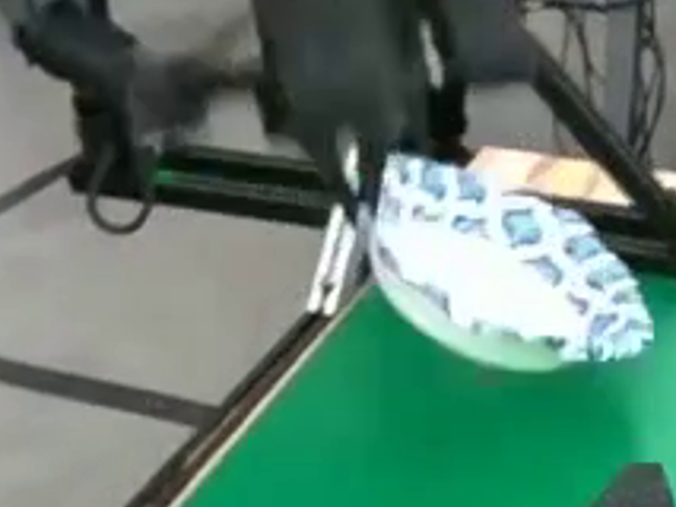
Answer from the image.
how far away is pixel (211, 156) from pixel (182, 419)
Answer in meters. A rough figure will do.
1.16 m

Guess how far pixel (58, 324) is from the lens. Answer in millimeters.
2336 mm

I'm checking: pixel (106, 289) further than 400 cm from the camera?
no

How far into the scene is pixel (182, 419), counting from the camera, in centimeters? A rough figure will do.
199 cm

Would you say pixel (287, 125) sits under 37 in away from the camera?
yes

